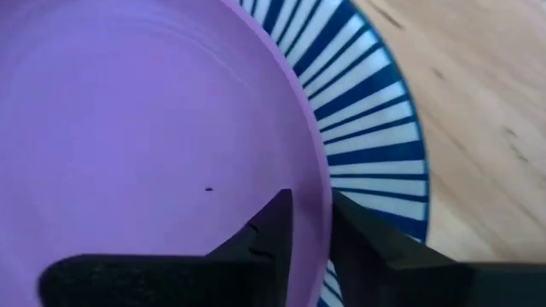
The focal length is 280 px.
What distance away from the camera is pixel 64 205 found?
5.57 inches

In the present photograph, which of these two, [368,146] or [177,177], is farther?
[177,177]

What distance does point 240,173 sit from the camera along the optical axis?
0.125 meters

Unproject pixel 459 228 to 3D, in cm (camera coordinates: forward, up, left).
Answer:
(11.4, -3.0, -7.7)

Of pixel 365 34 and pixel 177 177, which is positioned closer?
pixel 365 34

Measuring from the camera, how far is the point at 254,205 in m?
0.124

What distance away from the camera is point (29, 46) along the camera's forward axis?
0.130m

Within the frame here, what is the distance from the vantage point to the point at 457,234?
114 millimetres

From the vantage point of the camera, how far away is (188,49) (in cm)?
12.4

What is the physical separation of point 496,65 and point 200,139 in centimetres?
12.7

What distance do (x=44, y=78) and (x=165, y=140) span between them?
6.9 centimetres

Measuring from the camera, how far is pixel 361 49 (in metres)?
0.098

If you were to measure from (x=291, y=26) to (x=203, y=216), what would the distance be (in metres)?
0.092

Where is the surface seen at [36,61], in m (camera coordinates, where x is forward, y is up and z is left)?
(0.133, 0.046, 0.116)

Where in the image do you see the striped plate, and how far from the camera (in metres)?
[367, 120], 0.103 metres

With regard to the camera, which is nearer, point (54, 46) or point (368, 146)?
point (368, 146)

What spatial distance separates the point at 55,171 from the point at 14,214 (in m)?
0.031

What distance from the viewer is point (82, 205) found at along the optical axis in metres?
0.140
